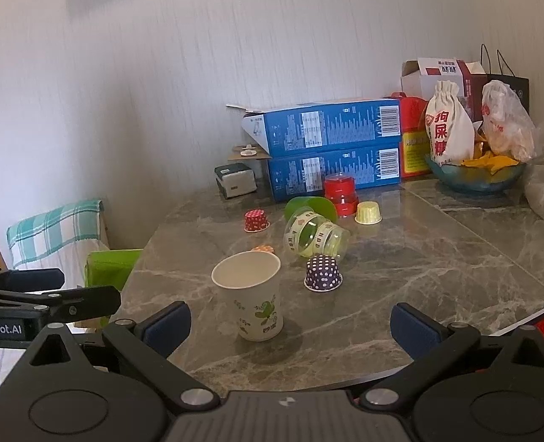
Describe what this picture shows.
A robot gripper's black fingers are in front of a grey table holding a cream tapered object, several small coloured items, blue boxes and a bowl with bags in it.
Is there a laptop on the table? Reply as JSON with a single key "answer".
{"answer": "no"}
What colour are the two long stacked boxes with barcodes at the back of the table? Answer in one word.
Blue
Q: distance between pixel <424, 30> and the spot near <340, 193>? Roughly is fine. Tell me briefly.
Roughly 0.75 m.
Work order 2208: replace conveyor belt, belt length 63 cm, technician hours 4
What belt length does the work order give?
The work order gives a belt length of 63 cm.
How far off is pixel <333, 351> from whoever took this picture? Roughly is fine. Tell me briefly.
Close to 0.29 m.
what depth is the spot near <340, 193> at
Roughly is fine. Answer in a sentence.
The camera is 0.58 m from the spot near <340, 193>.
